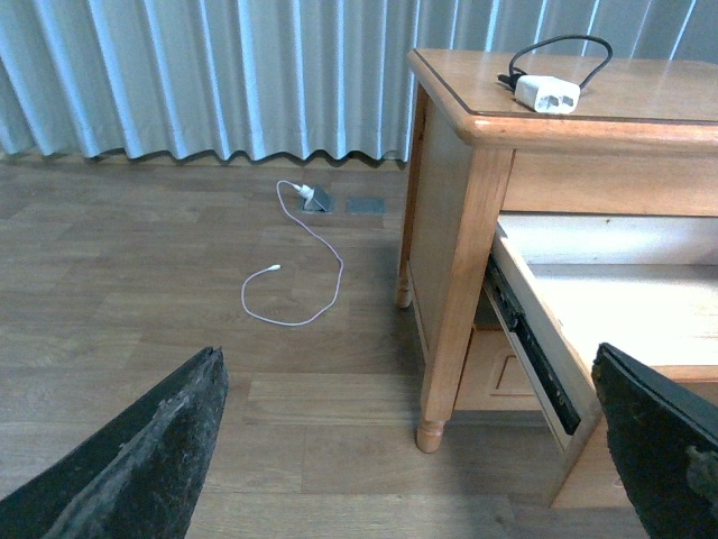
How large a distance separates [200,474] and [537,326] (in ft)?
1.100

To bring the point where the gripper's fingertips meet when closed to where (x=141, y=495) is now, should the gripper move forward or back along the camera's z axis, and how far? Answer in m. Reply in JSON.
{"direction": "back", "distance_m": 0.030}

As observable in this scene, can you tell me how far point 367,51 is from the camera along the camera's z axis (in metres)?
1.526

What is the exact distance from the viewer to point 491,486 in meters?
0.646

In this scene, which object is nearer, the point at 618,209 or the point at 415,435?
the point at 618,209

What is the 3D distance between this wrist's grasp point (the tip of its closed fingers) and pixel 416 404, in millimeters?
706

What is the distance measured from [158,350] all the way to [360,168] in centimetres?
107.9

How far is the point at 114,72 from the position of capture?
1.490 metres

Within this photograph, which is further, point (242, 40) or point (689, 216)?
point (242, 40)

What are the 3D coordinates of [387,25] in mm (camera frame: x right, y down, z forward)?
(96, -831, 1473)

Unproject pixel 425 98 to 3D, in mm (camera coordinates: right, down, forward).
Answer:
(102, -272, 681)

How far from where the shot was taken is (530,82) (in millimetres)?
392

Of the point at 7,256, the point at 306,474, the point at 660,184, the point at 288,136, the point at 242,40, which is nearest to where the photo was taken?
the point at 660,184

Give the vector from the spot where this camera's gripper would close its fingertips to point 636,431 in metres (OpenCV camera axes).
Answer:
(0.043, 0.008, -0.019)

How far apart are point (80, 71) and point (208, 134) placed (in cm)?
45.0

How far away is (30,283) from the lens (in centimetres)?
104.6

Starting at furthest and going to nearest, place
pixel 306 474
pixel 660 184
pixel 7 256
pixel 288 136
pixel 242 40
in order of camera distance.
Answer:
pixel 288 136, pixel 242 40, pixel 7 256, pixel 306 474, pixel 660 184

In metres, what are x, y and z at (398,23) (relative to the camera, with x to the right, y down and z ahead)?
(0.132, -0.836, 1.469)

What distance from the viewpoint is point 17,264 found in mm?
1110

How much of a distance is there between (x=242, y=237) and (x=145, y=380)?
1.764ft

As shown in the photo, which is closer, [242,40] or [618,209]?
[618,209]

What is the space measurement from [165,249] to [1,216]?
0.575 meters

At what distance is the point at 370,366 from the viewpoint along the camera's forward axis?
85.1 cm

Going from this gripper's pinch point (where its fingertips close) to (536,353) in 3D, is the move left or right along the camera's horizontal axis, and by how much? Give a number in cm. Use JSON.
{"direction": "right", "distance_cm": 13.8}

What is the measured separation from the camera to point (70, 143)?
5.474 ft

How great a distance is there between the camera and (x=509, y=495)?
2.085 feet

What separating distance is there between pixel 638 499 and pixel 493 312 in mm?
442
